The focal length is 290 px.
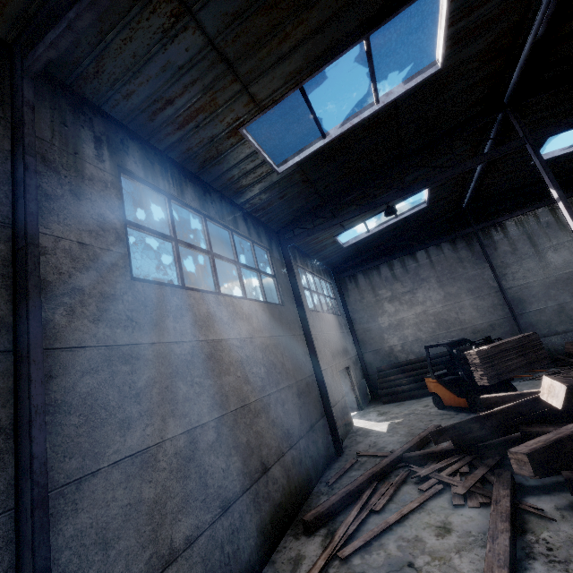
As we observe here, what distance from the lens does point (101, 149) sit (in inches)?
180

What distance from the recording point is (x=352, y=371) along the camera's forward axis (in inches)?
569

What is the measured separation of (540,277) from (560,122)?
8.92 metres

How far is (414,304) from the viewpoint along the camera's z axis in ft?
53.0

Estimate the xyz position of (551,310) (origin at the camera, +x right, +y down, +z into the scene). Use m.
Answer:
(12.68, 1.14, 13.73)

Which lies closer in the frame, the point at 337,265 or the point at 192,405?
the point at 192,405

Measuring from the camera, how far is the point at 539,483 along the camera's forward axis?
507 cm

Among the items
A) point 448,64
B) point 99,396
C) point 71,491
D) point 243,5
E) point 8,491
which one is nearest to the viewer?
point 8,491

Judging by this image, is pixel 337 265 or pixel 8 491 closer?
pixel 8 491

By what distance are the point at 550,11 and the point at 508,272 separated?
11.7 meters

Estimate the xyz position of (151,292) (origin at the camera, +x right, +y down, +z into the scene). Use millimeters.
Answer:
(-2126, 92, 4520)

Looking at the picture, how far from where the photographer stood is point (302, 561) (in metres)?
4.66

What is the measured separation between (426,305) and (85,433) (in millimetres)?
16256

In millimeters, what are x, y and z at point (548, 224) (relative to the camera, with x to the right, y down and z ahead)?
(12990, -3086, 14211)

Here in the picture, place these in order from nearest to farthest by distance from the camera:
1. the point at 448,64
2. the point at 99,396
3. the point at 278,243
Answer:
the point at 99,396 → the point at 448,64 → the point at 278,243

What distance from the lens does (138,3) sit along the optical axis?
382cm

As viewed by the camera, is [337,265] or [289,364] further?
[337,265]

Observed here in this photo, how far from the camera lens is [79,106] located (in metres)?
4.45

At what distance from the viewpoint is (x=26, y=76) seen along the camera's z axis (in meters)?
3.54

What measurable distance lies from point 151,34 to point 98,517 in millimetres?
6163

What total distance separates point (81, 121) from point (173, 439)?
494 cm

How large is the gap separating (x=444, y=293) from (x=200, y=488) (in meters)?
15.4

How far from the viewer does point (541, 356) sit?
8.80 m
